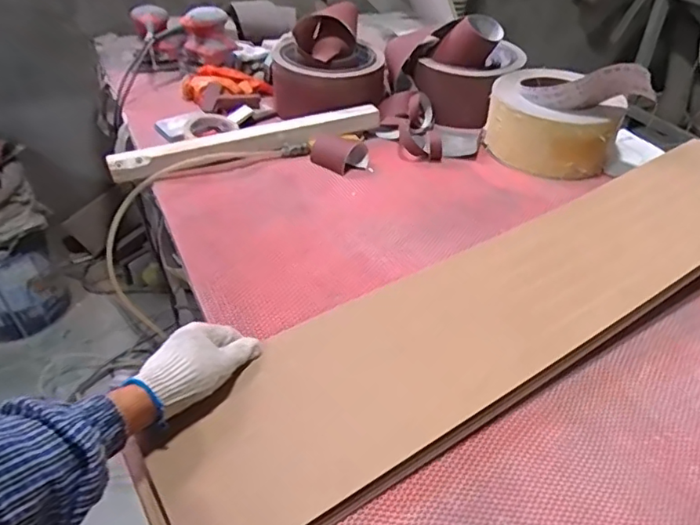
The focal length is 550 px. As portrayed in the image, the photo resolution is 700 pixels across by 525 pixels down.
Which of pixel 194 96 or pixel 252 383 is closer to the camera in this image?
pixel 252 383

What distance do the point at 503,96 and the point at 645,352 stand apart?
559 mm

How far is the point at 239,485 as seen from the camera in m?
0.53

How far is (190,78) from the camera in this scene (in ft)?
4.08

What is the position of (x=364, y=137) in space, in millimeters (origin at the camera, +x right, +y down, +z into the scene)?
(33, -248, 1110)

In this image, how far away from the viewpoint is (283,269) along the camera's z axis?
0.81 meters

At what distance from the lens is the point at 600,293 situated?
27.33 inches

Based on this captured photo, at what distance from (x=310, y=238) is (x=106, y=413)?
42.6 centimetres

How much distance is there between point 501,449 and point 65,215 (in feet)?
5.61

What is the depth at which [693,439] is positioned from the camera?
579 millimetres

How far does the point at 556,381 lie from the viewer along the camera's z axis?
63.5cm

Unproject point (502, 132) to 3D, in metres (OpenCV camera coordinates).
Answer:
(0.290, -0.247, 1.027)

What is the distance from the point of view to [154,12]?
132.5 centimetres

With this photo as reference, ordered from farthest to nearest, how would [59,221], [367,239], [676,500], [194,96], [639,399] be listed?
[59,221] > [194,96] > [367,239] > [639,399] > [676,500]

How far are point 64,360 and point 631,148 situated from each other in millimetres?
1680

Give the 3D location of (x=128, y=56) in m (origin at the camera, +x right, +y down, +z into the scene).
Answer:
(-0.562, -0.531, 1.518)

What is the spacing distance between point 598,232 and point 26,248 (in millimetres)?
1431

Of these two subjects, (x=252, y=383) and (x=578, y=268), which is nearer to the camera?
(x=252, y=383)

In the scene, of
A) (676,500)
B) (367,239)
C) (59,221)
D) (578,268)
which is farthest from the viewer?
(59,221)

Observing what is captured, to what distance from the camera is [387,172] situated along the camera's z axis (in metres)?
1.03

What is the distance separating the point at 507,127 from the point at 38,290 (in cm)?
143.2

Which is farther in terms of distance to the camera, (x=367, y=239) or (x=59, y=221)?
(x=59, y=221)

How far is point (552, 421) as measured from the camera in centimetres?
60.1
